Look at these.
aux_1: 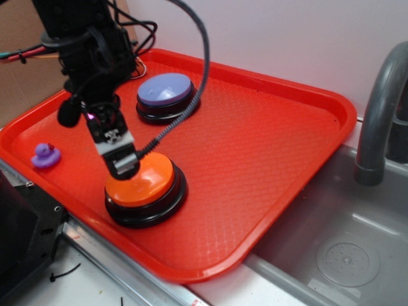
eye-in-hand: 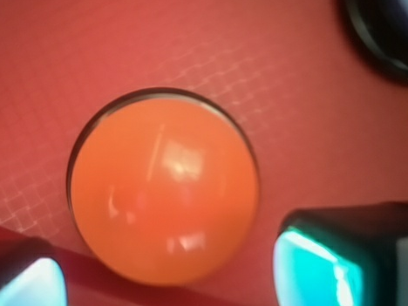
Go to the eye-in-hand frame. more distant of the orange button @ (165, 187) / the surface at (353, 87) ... the surface at (353, 87)
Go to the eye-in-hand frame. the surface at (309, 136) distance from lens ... 0.151m
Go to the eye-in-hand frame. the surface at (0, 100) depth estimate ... 0.128m
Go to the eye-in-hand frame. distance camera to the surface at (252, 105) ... 0.147m
